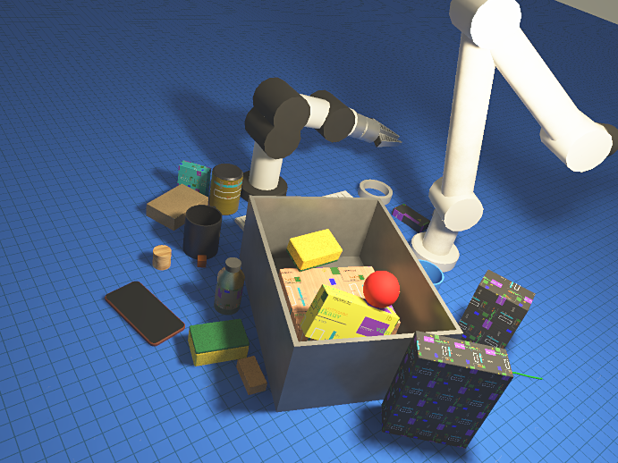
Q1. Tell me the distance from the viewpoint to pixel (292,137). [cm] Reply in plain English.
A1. The camera sees pixel (292,137) at a depth of 129.2 cm.

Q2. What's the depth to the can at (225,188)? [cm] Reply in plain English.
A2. The can at (225,188) appears at a camera distance of 126.3 cm.

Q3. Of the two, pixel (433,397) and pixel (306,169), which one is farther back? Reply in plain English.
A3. In this photo, of pixel (433,397) and pixel (306,169), the more distant one is pixel (306,169).

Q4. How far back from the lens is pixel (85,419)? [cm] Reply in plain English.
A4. Pixel (85,419) appears at a camera distance of 83.1 cm.

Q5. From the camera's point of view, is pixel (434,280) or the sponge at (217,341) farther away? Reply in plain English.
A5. Of the sponge at (217,341) and pixel (434,280), the more distant from the viewpoint is pixel (434,280).

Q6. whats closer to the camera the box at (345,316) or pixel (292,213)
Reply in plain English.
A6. From the camera's viewpoint, the closer of the box at (345,316) and pixel (292,213) is the box at (345,316).

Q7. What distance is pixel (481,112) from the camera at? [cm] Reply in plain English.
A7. The camera's distance to pixel (481,112) comes out to 107.0 cm.

